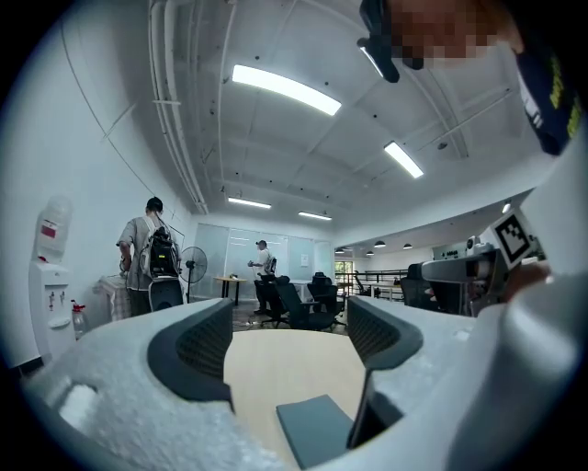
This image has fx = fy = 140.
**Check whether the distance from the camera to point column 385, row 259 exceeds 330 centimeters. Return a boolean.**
True

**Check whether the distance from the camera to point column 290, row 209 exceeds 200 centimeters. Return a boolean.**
True

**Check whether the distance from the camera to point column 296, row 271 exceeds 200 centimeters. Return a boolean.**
True

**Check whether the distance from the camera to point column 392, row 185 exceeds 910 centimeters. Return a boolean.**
False

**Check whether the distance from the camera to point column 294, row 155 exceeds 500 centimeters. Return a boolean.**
False

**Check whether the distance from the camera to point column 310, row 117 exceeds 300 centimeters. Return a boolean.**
False

